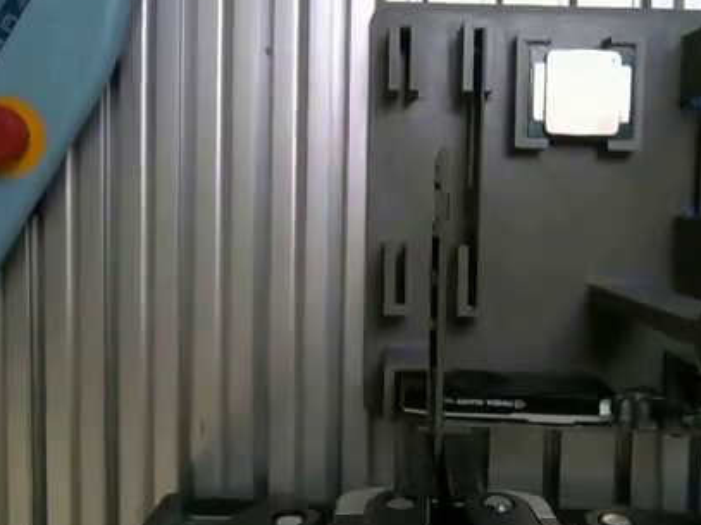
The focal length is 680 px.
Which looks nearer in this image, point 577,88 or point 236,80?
point 577,88

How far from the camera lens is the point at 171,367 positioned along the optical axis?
366 millimetres

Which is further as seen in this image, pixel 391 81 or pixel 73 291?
pixel 73 291

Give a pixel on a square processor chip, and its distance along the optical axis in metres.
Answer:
(586, 93), 0.332 metres

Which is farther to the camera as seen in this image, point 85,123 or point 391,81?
point 85,123

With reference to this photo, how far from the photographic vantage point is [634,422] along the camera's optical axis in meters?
0.281

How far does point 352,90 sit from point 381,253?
0.087 meters

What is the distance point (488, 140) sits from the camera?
348mm

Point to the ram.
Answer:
(438,302)

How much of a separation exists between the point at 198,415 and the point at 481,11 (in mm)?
260

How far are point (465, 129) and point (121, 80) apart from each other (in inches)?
7.18

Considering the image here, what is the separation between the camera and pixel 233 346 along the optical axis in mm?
365

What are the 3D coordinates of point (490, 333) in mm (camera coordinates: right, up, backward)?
(73, -37, -353)

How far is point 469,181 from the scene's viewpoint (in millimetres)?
344

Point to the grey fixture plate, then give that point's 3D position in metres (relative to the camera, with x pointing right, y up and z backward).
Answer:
[552,283], at (0.105, -0.011, -0.351)

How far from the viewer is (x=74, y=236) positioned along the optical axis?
14.37 inches

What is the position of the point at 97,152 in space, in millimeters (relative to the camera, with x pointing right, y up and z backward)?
(-133, 58, -361)

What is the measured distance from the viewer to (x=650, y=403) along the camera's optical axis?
0.293 meters

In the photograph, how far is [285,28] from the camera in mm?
356

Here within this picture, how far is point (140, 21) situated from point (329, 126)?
0.113 metres
